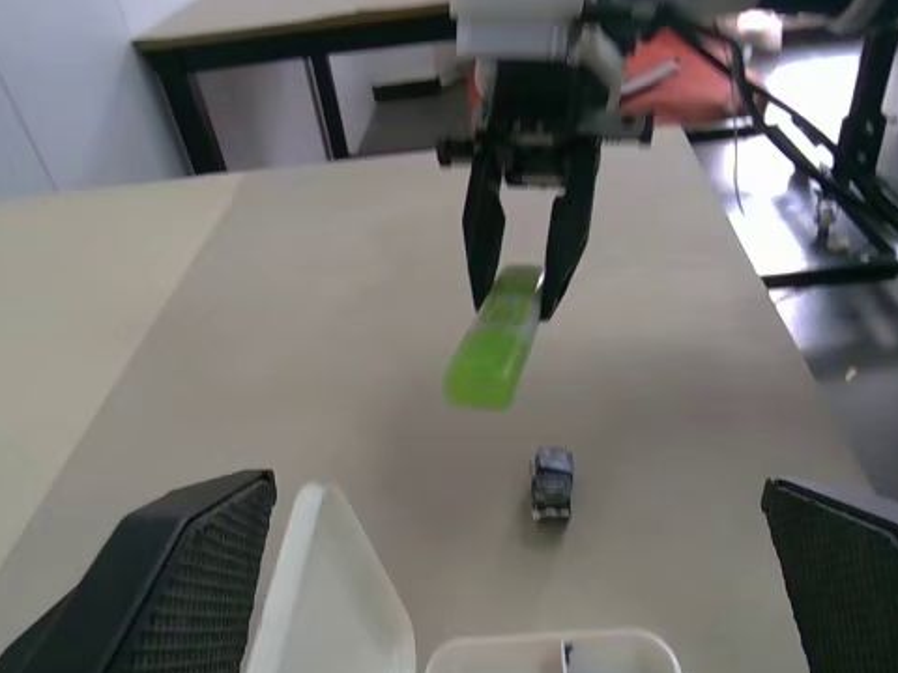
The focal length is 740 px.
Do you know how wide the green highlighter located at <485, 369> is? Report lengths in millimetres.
24 mm.

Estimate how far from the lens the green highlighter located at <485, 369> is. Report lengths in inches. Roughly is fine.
11 in.

